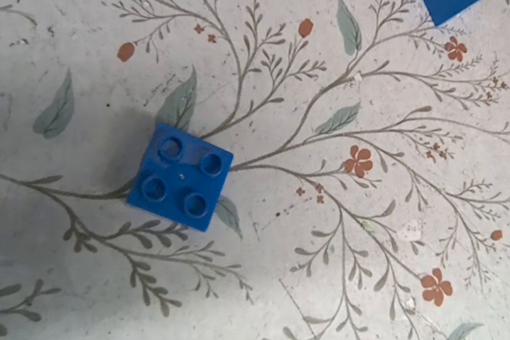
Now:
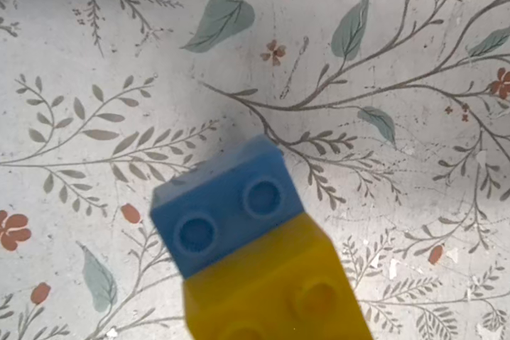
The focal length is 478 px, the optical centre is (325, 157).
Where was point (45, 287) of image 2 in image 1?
[309, 23]
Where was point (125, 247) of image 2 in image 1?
[366, 1]
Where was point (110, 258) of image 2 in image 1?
[356, 8]
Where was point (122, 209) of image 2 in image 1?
out of view
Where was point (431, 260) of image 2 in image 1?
out of view
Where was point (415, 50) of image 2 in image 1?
out of view
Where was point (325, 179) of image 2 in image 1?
out of view
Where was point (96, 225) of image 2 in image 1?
out of view
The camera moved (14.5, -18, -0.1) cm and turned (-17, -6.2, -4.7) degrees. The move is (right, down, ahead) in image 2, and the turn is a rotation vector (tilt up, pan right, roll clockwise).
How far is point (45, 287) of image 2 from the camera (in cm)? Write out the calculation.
In image 1: (309, 23)
Lens distortion: small, but non-square pixels can throw off triangulation
Depth by eye ≈ 20.7 cm
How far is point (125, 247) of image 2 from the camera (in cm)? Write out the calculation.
In image 1: (366, 1)
Lens distortion: small, but non-square pixels can throw off triangulation
Depth by eye ≈ 21.3 cm
